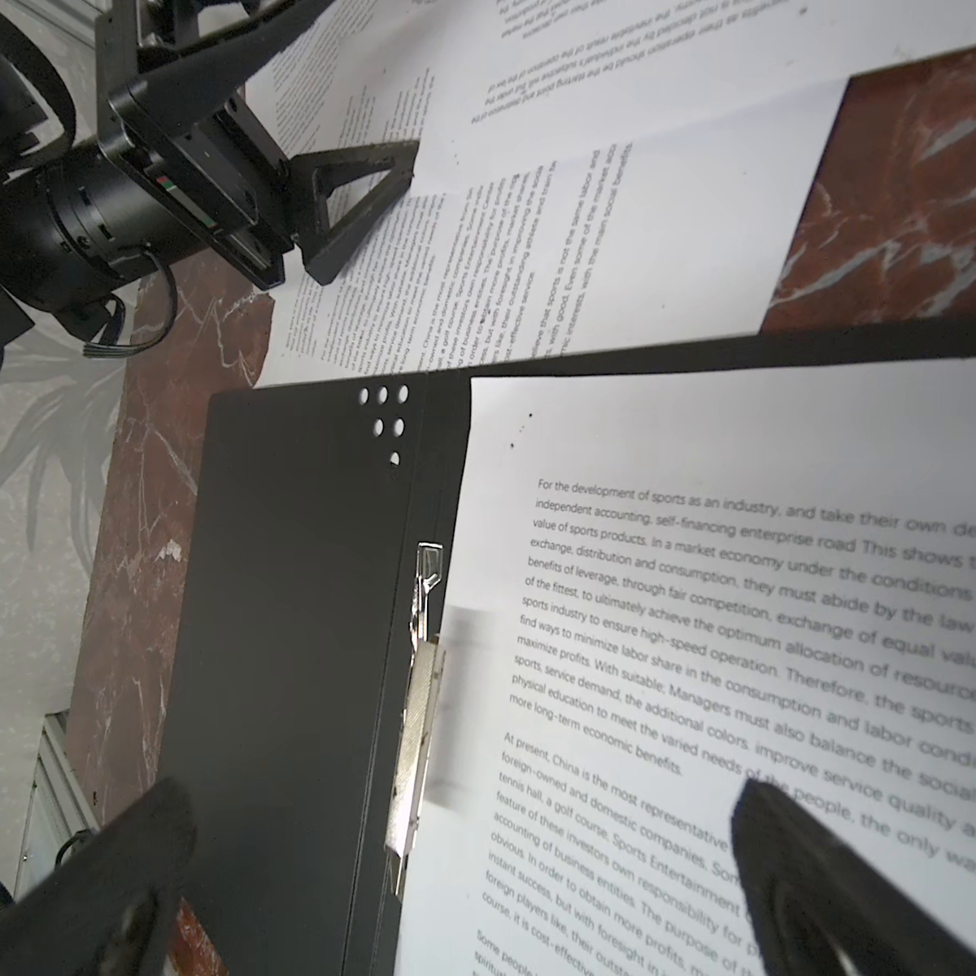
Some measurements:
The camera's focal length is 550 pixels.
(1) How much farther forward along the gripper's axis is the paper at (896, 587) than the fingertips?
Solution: Roughly 0.039 m ahead of the tips.
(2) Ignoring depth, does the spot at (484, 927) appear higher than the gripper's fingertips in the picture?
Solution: No.
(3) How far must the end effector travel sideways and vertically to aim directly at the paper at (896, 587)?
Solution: Roughly 0.101 m right and 0.014 m up.
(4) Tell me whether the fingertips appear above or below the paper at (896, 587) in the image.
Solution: The fingertips appear below the paper at (896, 587) in the image.
